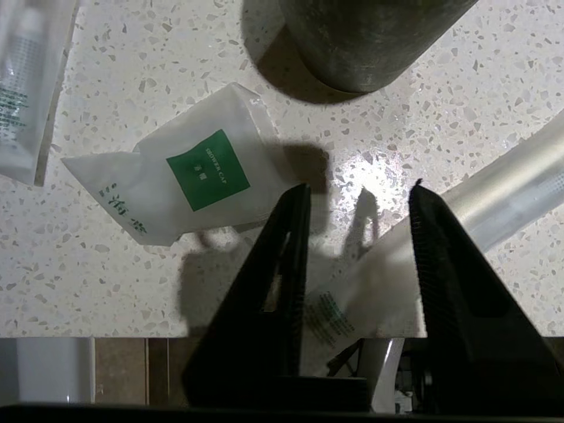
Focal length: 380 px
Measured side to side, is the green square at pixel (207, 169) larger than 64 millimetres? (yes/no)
No

